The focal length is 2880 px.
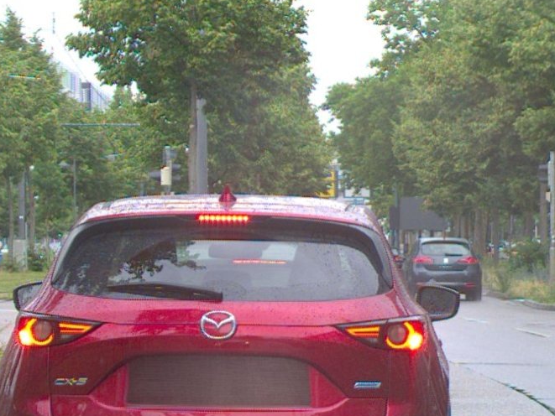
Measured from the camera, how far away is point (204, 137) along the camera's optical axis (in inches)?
3136

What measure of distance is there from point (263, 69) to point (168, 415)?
59634 millimetres

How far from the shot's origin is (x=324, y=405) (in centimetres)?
1098

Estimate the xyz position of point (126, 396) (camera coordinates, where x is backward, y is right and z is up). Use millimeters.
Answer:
(-11013, -579, -716)

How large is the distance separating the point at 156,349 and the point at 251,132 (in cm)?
6838

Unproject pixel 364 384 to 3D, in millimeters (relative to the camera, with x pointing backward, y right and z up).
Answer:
(-11021, 336, -674)

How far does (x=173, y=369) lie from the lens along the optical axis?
1094cm

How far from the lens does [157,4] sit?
69.6m

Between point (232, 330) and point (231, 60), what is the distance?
58.8 m

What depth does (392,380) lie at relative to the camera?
11030 mm

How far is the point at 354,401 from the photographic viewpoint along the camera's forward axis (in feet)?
36.1

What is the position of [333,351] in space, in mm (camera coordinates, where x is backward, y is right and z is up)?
(-10965, 216, -542)

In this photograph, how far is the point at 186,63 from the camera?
70.8m

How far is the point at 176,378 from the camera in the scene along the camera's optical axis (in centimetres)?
1104

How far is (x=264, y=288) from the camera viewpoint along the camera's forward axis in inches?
447
